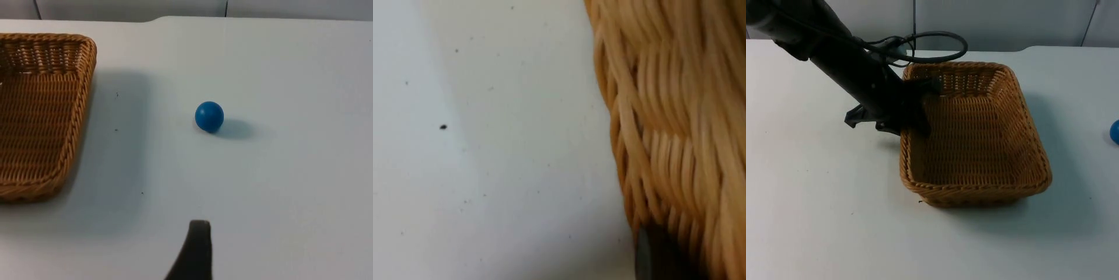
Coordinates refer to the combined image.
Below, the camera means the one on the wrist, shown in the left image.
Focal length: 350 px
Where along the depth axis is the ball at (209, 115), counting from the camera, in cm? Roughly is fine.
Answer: ~50 cm
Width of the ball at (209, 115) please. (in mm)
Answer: ~43 mm
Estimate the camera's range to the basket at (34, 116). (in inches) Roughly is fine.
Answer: ~21 in
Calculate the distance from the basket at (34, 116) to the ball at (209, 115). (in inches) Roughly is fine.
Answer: ~10 in
